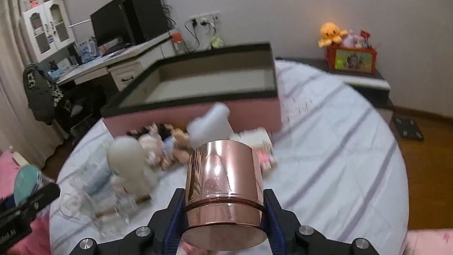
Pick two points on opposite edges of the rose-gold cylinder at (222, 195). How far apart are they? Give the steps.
Actual size ≈ 3.9 cm
Edge pixels: (186, 195), (262, 195)
Apparent size = 262 − 186 = 76 px
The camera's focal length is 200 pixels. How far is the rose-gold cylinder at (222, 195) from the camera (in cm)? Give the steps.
Distance = focal length × actual size ÷ apparent size = 200 × 3.9 ÷ 76 = 10.3 cm
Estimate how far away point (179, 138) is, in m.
0.23
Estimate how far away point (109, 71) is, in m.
1.14
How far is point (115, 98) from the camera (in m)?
0.32
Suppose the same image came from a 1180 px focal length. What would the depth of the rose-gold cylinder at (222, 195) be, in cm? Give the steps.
Distance = focal length × actual size ÷ apparent size = 1180 × 3.9 ÷ 76 = 60.6 cm
